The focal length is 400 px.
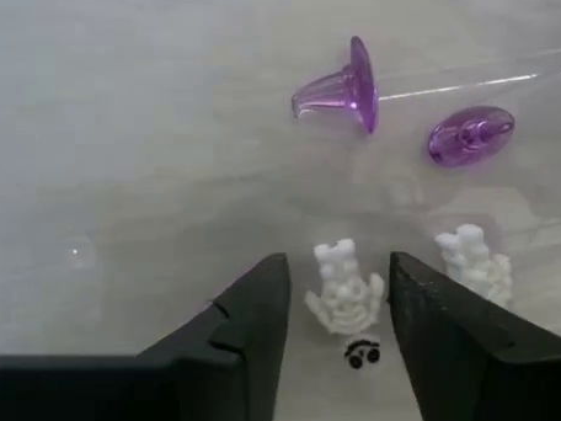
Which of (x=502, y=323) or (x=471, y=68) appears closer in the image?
(x=502, y=323)

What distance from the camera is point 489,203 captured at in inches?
4.12

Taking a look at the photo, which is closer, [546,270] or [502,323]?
[502,323]

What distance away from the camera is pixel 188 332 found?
0.214 feet

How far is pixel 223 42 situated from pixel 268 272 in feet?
0.19

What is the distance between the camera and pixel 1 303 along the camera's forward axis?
0.11m

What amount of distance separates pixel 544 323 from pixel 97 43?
141mm

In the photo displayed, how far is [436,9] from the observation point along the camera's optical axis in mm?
101

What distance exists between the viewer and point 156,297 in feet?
0.35

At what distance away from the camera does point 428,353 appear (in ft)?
0.26

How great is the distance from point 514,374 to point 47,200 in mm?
108

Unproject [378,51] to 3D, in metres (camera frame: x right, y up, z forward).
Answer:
(0.026, 0.042, 0.102)

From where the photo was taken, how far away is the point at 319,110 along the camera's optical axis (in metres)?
0.10

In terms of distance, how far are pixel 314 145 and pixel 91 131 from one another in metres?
0.06

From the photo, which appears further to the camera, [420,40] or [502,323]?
[420,40]

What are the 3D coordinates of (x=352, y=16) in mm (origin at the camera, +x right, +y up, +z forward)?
(19, 50, 101)

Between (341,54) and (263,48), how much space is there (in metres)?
0.02

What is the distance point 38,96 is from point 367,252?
0.300 feet

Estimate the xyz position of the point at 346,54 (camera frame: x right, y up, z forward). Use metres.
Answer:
(0.017, 0.040, 0.102)

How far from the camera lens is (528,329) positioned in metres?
0.06

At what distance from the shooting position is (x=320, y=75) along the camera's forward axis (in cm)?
10.4
